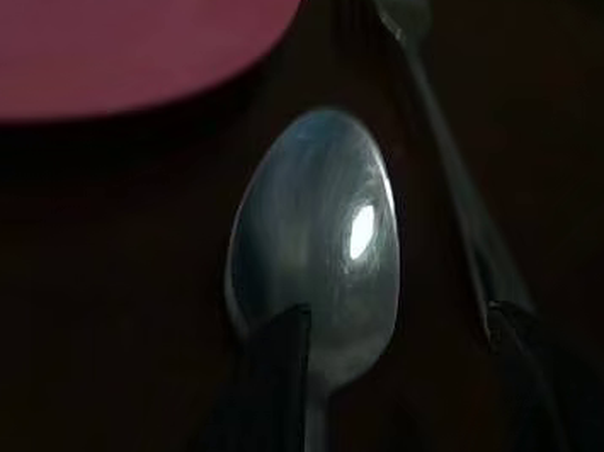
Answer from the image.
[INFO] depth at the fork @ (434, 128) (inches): 8.2
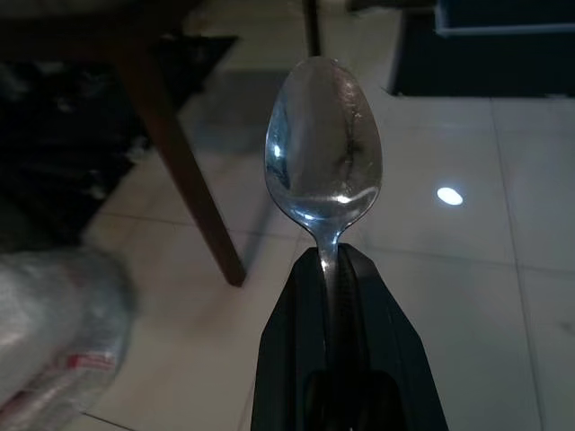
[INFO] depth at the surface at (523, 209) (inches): 38.8
